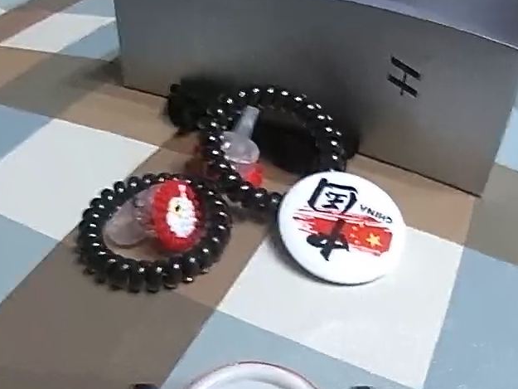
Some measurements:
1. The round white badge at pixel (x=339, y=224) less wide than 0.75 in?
no
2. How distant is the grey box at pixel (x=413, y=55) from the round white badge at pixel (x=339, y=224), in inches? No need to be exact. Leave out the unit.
3
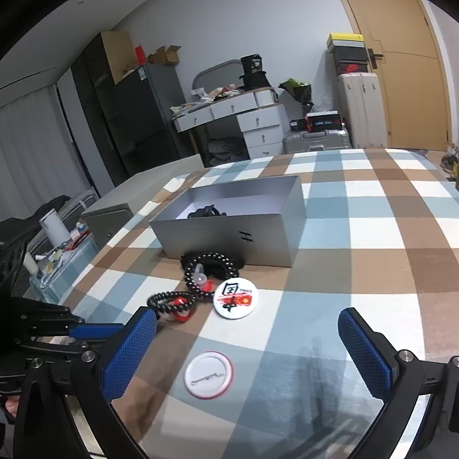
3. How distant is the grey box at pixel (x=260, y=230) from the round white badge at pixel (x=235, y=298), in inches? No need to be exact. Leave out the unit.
3
